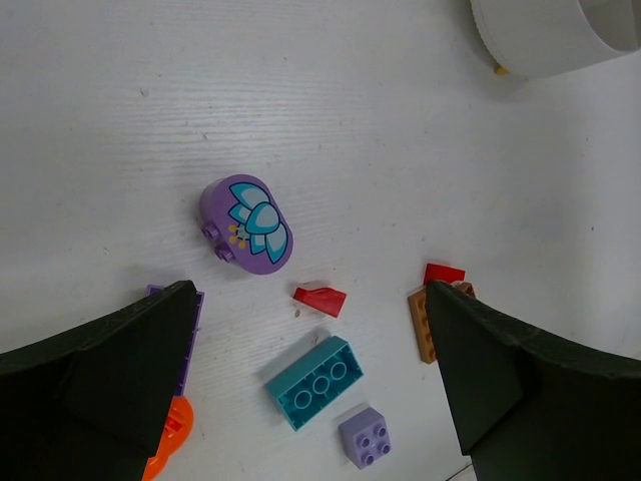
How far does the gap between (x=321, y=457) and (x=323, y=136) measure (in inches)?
9.67

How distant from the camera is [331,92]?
28.4cm

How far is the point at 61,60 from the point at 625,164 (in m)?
0.592

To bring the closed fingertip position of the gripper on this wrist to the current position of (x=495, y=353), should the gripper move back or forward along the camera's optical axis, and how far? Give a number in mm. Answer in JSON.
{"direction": "back", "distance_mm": 59}

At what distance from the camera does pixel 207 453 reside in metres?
0.262

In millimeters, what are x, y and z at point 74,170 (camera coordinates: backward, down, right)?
(-213, -41, -137)

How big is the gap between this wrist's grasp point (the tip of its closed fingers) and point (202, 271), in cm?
12.4

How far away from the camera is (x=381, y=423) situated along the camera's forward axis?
0.307 meters

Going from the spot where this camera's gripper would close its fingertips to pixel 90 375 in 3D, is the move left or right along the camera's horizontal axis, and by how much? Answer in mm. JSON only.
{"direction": "left", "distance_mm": 45}

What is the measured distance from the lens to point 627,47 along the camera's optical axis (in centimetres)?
30.6

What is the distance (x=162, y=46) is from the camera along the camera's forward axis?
229mm

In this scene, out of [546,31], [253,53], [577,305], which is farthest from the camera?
[577,305]

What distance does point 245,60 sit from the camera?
0.831 feet

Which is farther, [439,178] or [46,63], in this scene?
[439,178]

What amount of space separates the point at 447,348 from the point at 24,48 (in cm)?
24.6

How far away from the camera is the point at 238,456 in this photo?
10.73 inches

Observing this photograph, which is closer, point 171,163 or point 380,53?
point 171,163

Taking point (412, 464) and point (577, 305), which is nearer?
point (412, 464)

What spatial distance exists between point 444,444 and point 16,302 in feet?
1.182

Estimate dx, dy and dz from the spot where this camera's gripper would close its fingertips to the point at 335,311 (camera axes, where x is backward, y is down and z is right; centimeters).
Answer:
(-13.3, 3.1, 1.4)

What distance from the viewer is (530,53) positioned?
31.4cm

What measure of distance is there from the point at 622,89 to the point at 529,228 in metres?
0.239

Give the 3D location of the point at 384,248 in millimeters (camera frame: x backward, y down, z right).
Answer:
(-318, 2, 49)

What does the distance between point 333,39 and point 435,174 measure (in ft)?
0.451

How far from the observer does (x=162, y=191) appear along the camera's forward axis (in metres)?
0.236

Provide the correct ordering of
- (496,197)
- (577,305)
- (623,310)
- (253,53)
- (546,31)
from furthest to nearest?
(623,310)
(577,305)
(496,197)
(546,31)
(253,53)

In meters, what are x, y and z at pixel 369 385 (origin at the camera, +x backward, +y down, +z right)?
(-0.322, 0.115, 0.038)
